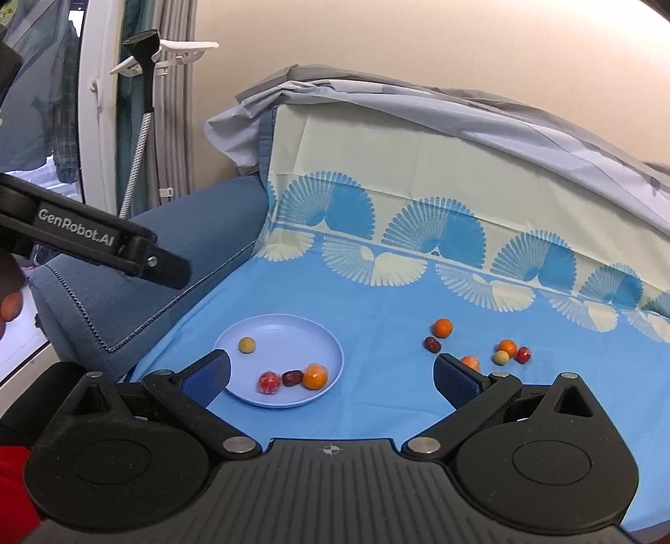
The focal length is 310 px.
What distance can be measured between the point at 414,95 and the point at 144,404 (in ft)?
2.781

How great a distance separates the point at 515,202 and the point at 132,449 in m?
0.854

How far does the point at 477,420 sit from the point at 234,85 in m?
1.206

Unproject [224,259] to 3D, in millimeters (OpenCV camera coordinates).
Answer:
(-236, -47, 659)

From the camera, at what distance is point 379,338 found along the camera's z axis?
54.8cm

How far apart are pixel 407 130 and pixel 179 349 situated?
0.703 m

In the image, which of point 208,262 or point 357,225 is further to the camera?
point 357,225

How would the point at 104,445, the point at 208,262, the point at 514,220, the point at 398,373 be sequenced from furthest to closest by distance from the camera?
the point at 514,220 → the point at 208,262 → the point at 398,373 → the point at 104,445

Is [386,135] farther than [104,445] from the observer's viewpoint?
Yes

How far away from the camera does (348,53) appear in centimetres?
78.9

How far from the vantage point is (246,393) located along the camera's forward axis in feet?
1.321

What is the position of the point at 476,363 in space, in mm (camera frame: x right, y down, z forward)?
(230, 133, 452)

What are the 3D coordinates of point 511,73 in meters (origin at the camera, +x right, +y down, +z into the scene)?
(0.535, -0.619, 0.667)

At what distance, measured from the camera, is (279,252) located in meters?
0.802

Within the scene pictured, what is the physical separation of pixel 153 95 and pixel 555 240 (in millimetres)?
1207

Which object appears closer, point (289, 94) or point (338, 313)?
point (338, 313)

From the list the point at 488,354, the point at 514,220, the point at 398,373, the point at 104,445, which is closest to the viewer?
the point at 104,445

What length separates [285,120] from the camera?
30.80 inches

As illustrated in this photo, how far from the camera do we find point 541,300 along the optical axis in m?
0.669

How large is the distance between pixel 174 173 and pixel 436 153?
907mm

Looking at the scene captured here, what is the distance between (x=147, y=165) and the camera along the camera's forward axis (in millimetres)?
857

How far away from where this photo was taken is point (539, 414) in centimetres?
6.0

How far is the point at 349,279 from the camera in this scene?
717 millimetres
